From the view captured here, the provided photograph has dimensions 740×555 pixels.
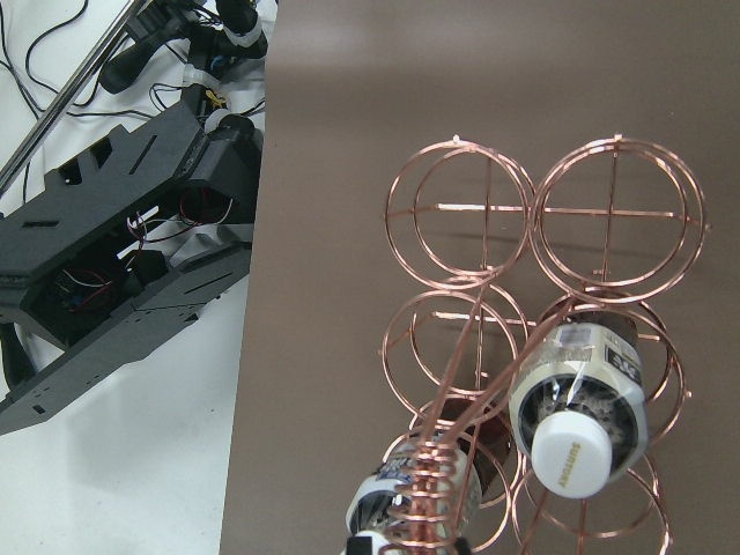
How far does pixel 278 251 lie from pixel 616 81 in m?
0.320

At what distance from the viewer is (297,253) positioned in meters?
0.501

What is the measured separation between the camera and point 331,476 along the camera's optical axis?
1.617 feet

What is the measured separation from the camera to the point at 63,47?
2.329 feet

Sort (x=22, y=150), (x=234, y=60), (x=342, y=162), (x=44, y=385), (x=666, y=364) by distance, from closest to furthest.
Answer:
1. (x=666, y=364)
2. (x=342, y=162)
3. (x=44, y=385)
4. (x=234, y=60)
5. (x=22, y=150)

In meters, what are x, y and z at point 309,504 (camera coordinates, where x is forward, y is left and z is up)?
(0.499, 0.057, -0.208)

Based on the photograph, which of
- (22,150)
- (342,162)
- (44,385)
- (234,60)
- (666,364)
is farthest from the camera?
(22,150)

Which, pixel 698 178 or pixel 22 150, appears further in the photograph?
pixel 22 150

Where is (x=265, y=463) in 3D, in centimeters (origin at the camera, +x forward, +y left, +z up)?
(51.2, 10.0, -17.4)

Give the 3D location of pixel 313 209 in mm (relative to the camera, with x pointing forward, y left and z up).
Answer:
(496, 52, 65)

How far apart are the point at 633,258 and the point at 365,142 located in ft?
0.794

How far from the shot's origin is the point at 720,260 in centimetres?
40.1

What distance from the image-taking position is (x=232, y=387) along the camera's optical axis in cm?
63.3

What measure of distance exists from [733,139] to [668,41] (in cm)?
9.0

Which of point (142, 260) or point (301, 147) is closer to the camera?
point (301, 147)

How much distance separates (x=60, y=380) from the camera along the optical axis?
563 millimetres

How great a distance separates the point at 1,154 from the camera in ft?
2.402

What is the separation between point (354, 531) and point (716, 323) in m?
0.310

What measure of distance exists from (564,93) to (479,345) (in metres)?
0.216

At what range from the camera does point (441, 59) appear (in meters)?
0.461

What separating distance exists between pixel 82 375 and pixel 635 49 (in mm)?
619

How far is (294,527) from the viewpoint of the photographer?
50.3 cm

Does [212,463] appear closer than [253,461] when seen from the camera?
No
